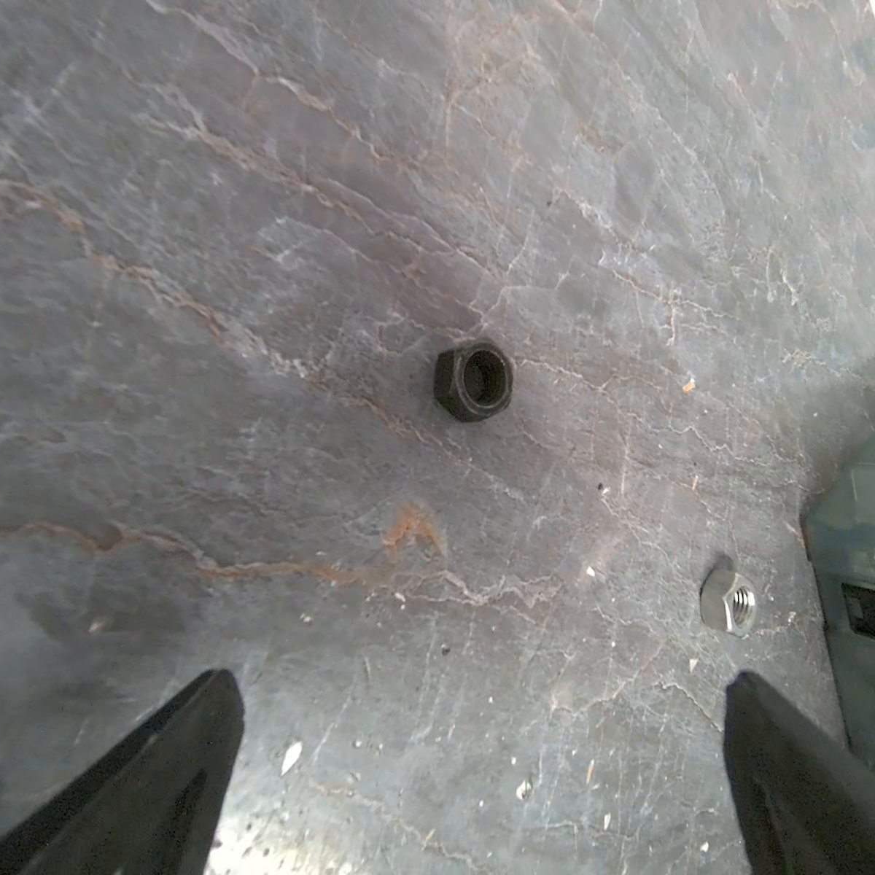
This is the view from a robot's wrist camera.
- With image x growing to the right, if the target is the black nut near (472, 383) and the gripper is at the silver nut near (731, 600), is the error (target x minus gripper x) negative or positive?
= negative
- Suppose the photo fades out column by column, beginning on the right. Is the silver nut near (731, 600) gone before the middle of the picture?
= yes
